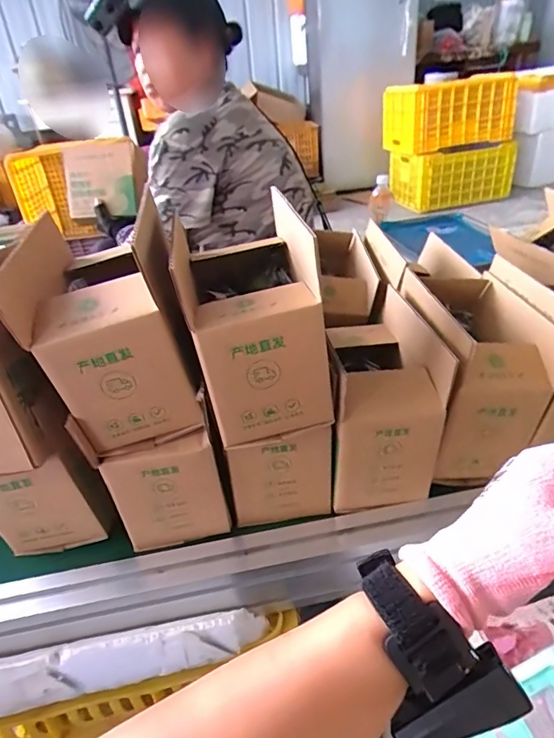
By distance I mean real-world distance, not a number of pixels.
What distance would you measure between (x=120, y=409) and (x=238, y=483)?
0.444 feet

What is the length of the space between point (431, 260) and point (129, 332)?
521 millimetres

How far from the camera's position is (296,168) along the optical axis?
107.0 centimetres

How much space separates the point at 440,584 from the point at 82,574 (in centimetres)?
37.4

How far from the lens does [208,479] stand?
0.459m

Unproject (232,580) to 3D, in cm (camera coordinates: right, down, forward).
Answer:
(-4.3, 20.5, 46.5)

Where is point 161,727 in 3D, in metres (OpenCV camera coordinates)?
(-0.055, 0.170, 0.227)

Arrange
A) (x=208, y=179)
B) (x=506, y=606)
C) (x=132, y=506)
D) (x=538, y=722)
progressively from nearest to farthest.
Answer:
(x=506, y=606) → (x=538, y=722) → (x=132, y=506) → (x=208, y=179)

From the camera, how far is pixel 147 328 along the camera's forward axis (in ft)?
1.213

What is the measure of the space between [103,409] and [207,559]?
18.7 centimetres

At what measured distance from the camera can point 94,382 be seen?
392 mm

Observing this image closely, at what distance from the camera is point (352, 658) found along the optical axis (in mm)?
229

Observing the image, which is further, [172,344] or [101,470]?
[101,470]

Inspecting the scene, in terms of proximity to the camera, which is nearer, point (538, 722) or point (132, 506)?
point (538, 722)

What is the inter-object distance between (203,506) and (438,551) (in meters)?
0.279

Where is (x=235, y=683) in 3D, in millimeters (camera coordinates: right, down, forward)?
(-21, 155, 237)

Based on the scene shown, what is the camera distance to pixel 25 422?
1.334 feet

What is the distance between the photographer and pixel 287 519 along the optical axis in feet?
1.657

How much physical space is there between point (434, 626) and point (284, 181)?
964mm

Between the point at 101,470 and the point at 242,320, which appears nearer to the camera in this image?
the point at 242,320

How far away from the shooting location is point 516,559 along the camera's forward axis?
22.5 cm

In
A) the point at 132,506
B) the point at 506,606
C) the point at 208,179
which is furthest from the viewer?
the point at 208,179

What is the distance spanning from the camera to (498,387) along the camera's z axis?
1.521ft
